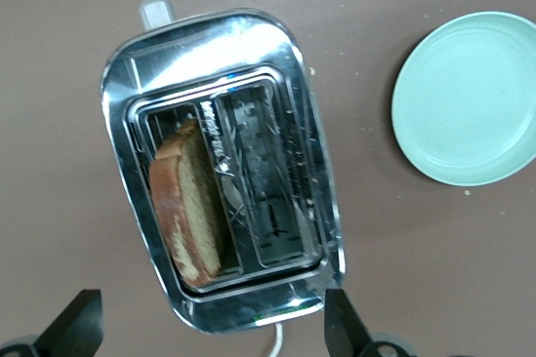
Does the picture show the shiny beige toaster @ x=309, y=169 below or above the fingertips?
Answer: above
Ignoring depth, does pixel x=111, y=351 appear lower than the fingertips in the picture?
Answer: yes
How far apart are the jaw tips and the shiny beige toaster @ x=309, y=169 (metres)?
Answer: 0.140 m
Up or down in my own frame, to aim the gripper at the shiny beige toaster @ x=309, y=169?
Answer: up
